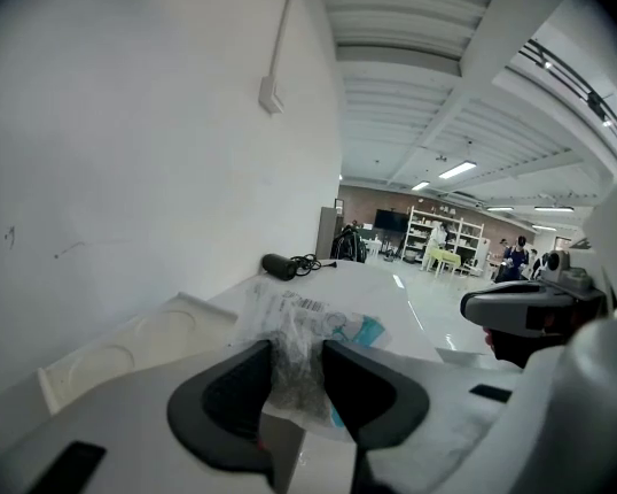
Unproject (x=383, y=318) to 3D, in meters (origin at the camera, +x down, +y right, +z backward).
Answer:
(0.184, 0.198, -0.416)

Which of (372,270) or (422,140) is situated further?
(422,140)

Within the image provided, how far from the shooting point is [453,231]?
154.53 inches

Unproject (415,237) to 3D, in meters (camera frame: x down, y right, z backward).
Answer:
(-0.285, 2.842, -4.278)

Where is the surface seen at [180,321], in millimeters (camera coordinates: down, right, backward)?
(104, -182, -198)

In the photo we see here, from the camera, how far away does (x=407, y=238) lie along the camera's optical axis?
4254mm

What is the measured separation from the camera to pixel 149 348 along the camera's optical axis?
0.455ft

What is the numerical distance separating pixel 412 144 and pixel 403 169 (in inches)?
35.67

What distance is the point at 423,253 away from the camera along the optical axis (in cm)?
431.0

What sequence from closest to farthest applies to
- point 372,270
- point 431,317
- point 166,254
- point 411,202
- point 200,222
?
1. point 166,254
2. point 200,222
3. point 372,270
4. point 431,317
5. point 411,202

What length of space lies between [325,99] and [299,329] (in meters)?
1.381

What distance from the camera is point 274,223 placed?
0.654 meters

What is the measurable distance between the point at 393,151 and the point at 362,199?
1.402 m

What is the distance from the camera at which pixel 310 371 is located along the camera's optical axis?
0.285 ft

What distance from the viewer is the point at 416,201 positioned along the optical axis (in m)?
4.009

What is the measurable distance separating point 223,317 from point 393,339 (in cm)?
34.9

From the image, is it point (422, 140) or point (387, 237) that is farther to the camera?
point (387, 237)

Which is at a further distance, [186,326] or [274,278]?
[274,278]

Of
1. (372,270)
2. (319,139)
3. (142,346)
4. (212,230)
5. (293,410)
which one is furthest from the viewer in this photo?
(319,139)

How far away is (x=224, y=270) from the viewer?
16.41 inches

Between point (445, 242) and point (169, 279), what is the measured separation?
540.6 cm

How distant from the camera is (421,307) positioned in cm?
233.1

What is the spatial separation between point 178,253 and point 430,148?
353.7 centimetres
